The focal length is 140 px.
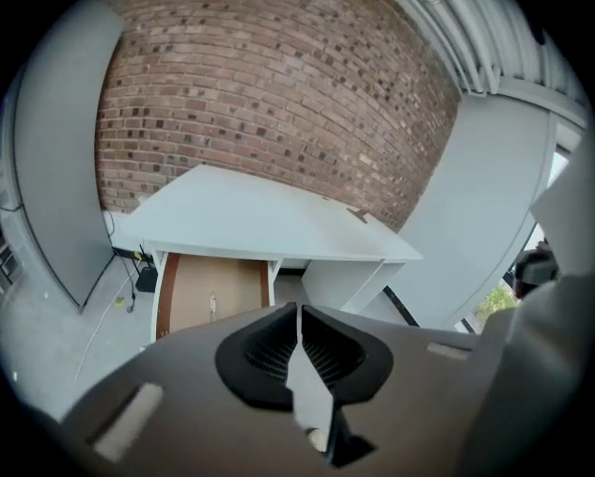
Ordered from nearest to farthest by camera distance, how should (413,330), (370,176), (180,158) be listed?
(413,330)
(180,158)
(370,176)

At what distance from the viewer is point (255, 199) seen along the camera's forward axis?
46.0 centimetres

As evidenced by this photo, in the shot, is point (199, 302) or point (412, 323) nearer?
point (199, 302)

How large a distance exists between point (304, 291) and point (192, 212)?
3.576ft

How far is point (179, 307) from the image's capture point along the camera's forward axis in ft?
1.070

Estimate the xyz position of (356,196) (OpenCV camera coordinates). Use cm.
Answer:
(46.3, -33.1, 104.0)

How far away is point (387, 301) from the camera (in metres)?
1.450

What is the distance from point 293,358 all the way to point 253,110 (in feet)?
4.560

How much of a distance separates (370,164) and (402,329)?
1146mm

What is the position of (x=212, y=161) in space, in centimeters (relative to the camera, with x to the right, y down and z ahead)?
(-45.2, -41.1, 63.7)

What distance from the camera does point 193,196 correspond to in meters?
0.332

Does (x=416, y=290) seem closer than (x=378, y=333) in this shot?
No

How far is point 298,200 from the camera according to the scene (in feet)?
2.060

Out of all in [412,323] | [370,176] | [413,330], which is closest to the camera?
[413,330]

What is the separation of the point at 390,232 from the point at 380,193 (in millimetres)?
451

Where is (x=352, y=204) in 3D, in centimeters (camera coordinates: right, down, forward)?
(44.5, -27.1, 108.0)

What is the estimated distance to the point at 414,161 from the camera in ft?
3.256

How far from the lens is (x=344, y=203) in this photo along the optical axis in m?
1.004

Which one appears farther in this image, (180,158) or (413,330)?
(180,158)

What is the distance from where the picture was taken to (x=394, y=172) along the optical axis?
1.009 meters

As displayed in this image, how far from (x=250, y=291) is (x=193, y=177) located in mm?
466

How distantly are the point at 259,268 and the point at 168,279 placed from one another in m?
0.289

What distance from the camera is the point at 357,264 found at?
0.750m
